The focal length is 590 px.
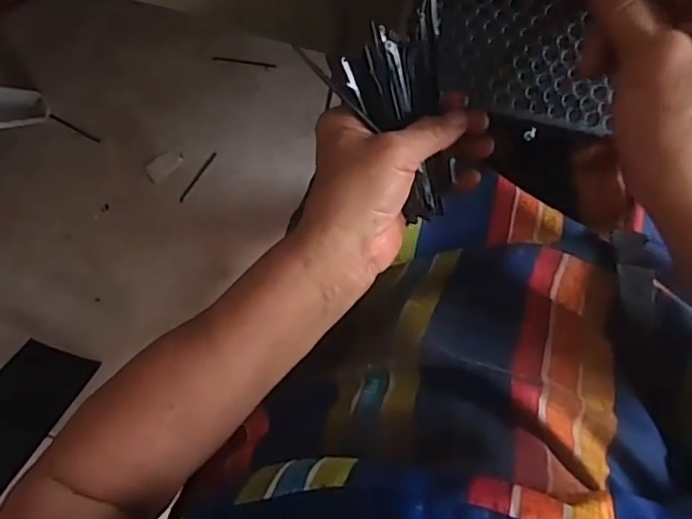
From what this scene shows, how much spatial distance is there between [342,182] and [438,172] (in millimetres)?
84

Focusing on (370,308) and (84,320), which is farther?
(84,320)

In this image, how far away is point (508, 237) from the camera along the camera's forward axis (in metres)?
0.460

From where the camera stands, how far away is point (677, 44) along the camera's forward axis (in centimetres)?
25.7

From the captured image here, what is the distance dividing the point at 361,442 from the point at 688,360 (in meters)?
0.202

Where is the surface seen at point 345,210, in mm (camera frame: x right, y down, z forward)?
(-1, -28, 309)

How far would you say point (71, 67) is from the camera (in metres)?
0.939

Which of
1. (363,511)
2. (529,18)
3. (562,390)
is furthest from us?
(529,18)

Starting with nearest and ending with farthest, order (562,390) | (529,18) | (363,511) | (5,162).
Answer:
(363,511)
(562,390)
(529,18)
(5,162)

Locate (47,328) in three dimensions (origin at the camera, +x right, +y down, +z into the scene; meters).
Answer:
(-0.551, 0.119, 1.091)

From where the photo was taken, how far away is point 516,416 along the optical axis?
1.017ft

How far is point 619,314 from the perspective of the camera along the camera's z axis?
385 mm

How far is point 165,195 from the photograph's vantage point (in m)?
1.011

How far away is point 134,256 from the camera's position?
1.041 metres

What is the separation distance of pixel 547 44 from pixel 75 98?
85.7 cm

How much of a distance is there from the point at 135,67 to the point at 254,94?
0.205 meters

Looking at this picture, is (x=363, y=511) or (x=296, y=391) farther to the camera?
(x=296, y=391)

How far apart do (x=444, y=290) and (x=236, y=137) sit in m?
0.697

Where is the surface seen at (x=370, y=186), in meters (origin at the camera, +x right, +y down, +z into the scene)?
(0.013, -0.040, 0.310)

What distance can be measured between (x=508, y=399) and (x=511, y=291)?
0.303 feet

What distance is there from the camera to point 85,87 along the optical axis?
951 mm

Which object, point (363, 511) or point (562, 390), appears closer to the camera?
point (363, 511)

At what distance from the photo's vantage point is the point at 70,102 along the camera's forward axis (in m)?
0.968
